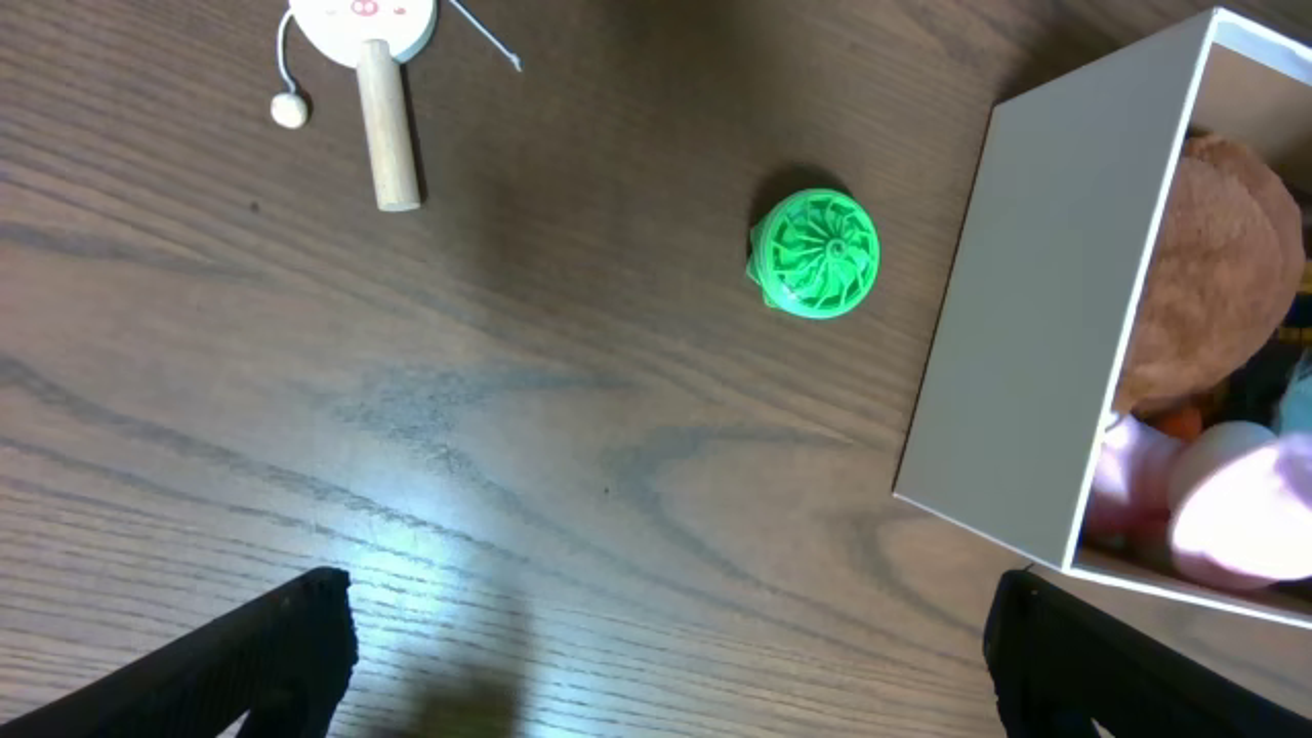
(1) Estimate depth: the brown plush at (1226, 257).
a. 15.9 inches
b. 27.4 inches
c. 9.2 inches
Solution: c.
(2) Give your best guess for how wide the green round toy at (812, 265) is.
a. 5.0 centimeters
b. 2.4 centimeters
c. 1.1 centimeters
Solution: a.
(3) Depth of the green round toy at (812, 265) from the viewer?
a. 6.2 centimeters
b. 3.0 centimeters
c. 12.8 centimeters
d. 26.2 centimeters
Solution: d.
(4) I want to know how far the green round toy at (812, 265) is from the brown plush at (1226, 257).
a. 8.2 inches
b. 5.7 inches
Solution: b.
